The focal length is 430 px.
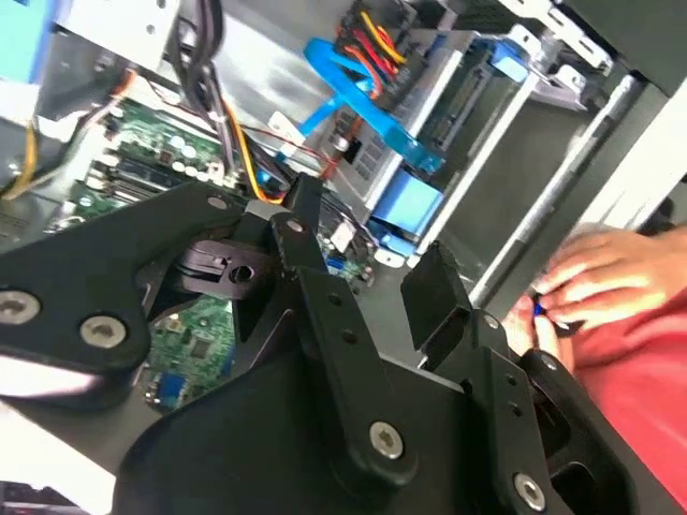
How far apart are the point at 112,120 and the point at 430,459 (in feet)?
1.011

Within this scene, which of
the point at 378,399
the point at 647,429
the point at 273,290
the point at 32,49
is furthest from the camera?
the point at 647,429

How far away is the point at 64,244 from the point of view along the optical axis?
72mm

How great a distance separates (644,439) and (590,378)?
120mm

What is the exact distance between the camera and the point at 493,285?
24.6cm

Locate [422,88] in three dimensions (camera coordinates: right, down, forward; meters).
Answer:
(0.042, -0.086, 0.220)

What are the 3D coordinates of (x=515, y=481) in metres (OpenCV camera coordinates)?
(0.028, 0.036, 0.067)

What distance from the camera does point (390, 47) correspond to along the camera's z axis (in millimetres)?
169

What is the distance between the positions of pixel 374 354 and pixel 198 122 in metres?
0.283

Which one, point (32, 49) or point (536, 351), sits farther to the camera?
point (32, 49)

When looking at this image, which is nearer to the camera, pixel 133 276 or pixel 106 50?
pixel 133 276

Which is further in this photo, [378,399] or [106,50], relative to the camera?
[106,50]

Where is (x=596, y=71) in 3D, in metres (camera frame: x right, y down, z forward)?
(0.125, -0.090, 0.206)

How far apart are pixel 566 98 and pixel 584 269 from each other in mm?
284

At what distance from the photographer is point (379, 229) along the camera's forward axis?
9.11 inches

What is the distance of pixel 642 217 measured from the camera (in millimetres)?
487

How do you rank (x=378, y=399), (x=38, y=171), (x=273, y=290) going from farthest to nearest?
(x=38, y=171) > (x=273, y=290) > (x=378, y=399)

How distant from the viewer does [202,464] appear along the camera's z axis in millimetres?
55

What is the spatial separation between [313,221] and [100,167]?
0.231 meters

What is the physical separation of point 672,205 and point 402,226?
2.905 feet

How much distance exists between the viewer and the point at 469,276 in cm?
25.8

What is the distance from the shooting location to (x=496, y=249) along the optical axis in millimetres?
263

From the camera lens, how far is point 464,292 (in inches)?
5.26
